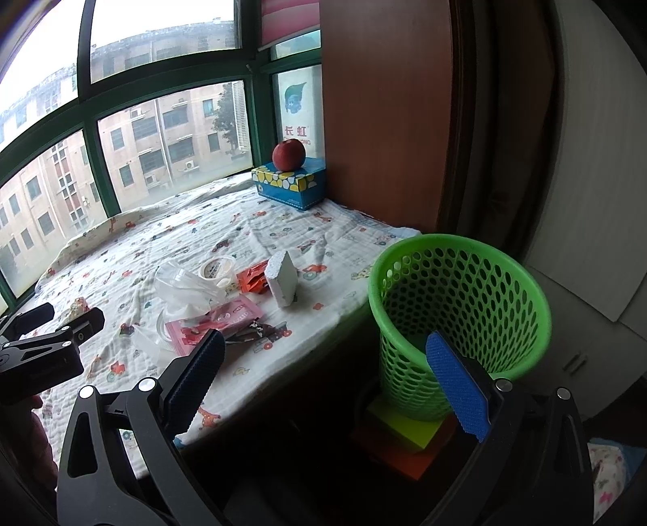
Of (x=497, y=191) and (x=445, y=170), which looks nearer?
(x=445, y=170)

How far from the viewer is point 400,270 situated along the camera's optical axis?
0.378m

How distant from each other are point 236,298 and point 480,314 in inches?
16.69

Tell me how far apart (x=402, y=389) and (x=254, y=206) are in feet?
1.869

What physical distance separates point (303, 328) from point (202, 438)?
0.618ft

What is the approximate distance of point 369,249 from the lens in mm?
446

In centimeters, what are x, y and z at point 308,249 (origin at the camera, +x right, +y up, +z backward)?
(-3.2, 2.2, -46.6)

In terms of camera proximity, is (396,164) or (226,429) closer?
(226,429)

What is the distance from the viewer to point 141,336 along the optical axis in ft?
1.016

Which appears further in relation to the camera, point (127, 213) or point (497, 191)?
point (127, 213)

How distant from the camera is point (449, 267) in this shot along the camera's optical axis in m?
0.404

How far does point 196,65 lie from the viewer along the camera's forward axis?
0.546 m

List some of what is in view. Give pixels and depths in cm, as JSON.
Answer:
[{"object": "green perforated plastic bin", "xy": [461, 308], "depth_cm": 42.3}]

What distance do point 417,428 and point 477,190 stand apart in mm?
620

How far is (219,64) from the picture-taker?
0.597m

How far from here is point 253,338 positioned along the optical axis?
30.3cm

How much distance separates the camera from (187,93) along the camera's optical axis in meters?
0.612

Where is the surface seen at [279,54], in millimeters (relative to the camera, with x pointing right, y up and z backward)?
(-166, 744, -655)
